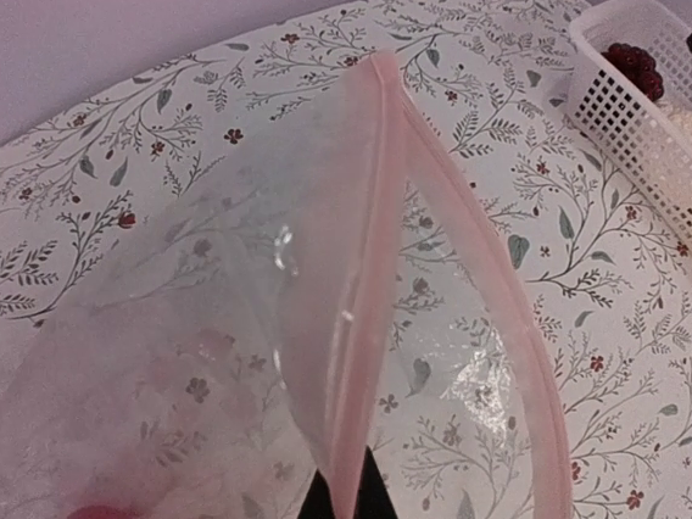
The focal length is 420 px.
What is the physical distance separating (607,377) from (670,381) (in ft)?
0.256

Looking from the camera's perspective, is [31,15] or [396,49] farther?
[396,49]

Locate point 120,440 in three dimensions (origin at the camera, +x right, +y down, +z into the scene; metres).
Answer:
(-0.157, 0.127, 0.243)

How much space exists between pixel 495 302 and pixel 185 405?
23.6 cm

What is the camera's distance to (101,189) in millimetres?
318

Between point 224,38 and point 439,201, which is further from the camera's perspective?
point 224,38

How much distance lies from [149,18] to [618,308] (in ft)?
1.703

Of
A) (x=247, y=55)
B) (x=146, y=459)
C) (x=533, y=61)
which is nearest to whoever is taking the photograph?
(x=146, y=459)

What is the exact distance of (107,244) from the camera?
29.8 centimetres

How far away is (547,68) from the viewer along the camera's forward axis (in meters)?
0.415

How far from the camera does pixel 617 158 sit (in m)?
0.351

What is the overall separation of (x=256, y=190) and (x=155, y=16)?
0.225m

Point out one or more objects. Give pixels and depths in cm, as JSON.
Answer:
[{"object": "pinkish zipper strip", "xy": [374, 207], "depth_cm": 32.5}]

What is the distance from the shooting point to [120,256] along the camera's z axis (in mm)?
296

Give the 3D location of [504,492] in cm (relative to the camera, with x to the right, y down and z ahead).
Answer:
(11.1, 16.4, 24.5)

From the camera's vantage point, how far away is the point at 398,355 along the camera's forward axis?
0.923 feet

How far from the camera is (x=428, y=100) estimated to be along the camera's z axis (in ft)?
1.229

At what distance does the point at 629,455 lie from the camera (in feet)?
0.837
